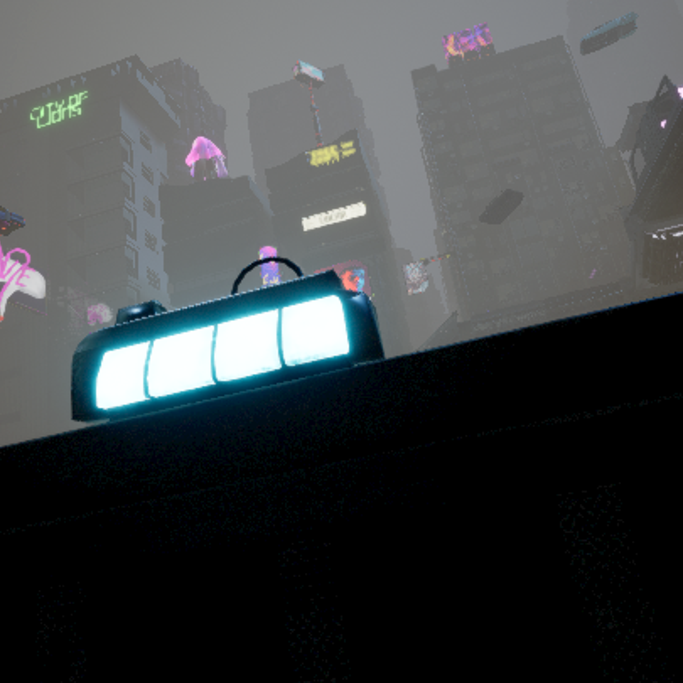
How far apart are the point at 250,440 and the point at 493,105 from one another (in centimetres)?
6806

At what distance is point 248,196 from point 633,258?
45255mm

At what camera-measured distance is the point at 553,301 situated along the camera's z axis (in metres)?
43.4

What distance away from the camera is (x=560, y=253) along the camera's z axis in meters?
55.0

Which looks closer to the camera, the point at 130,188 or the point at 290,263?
the point at 290,263

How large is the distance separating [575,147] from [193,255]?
1772 inches

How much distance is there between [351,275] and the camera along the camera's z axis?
2285 inches

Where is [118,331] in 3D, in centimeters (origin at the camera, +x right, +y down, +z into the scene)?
(-95, -4, 240)

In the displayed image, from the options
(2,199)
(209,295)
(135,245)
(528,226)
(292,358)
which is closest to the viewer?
(292,358)

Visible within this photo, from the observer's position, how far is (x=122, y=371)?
2.28 meters

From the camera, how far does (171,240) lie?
225ft

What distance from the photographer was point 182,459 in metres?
2.16

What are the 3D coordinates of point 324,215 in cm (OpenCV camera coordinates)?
(-177, -1449, 6216)

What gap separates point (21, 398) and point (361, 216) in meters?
49.9

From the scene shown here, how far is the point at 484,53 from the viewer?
2567 inches

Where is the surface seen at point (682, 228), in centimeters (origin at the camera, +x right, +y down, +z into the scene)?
(2405, -796, 3653)

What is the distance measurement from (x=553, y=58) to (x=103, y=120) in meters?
63.1

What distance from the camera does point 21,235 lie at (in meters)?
80.1

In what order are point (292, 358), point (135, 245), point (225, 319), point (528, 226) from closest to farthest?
point (292, 358) → point (225, 319) → point (528, 226) → point (135, 245)

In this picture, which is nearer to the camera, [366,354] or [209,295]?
[366,354]

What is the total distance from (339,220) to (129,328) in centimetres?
6111

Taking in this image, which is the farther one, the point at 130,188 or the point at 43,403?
the point at 130,188

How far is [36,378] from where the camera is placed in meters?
72.8
